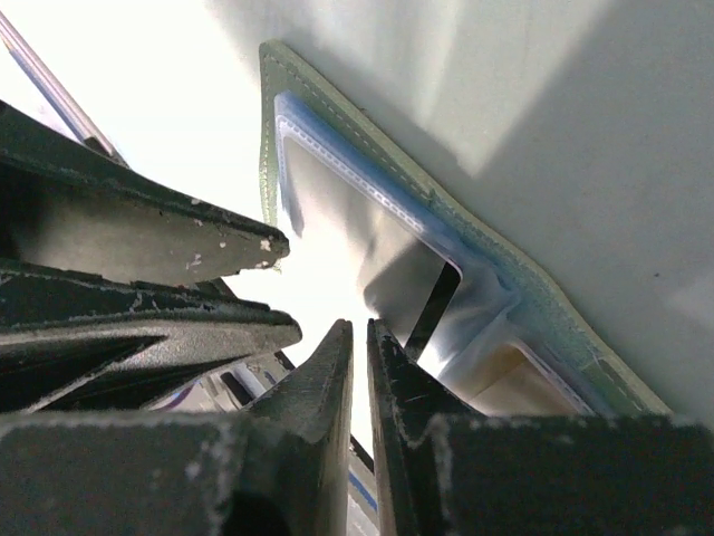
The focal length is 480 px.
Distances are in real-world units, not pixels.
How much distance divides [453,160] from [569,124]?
0.084 feet

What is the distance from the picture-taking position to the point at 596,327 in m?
0.087

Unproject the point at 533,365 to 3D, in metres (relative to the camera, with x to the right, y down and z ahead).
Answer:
(0.036, 0.020, 0.097)

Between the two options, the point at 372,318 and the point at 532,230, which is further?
the point at 372,318

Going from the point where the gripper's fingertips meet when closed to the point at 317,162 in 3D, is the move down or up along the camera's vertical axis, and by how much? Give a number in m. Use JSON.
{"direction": "up", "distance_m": 0.045}

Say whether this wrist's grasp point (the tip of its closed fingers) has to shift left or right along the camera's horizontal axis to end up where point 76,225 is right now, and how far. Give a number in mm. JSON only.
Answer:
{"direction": "left", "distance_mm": 70}

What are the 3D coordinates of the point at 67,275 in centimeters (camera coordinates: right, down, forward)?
(-6.0, 0.2, 10.0)

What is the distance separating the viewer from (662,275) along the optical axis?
0.071 meters

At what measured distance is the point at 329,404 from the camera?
0.264ft

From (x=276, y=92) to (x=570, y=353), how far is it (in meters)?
0.095

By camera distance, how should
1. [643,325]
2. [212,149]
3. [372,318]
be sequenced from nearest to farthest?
[643,325]
[372,318]
[212,149]

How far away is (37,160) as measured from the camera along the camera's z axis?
0.350ft

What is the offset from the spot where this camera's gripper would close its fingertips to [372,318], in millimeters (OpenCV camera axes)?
(3, -3, -7)

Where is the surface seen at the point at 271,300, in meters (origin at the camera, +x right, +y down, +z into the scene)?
(-0.042, 0.016, 0.237)

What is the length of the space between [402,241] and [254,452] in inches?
3.13

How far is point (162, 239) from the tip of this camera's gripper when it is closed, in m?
0.062

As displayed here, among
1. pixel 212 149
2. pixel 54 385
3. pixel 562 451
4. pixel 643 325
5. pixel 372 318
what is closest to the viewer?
pixel 562 451

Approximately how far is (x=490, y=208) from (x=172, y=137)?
185 millimetres

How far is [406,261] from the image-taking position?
114mm

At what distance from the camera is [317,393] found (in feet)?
0.283

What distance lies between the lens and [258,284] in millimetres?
244

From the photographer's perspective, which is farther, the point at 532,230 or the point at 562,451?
the point at 532,230

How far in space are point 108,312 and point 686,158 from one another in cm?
10.4

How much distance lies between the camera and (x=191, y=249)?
134 millimetres

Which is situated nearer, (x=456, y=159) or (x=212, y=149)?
(x=456, y=159)

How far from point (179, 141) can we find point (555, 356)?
0.195 meters

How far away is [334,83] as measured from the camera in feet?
0.351
